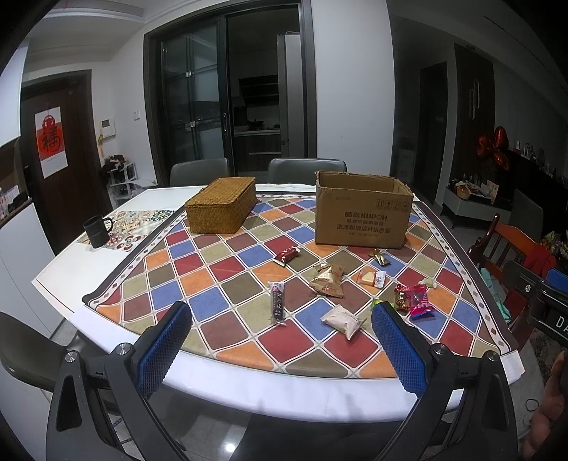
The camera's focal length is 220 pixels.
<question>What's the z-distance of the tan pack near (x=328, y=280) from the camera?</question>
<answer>Around 396 millimeters.</answer>
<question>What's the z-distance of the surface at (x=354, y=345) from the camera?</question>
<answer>Around 305 millimeters.</answer>
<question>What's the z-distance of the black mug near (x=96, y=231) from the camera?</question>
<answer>Around 569 millimeters.</answer>
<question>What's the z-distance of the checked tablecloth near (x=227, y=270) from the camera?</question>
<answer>Around 481 millimeters.</answer>
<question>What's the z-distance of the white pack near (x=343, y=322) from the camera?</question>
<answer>Around 320 millimeters.</answer>
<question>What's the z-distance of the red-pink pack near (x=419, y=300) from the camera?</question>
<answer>Around 333 millimeters.</answer>
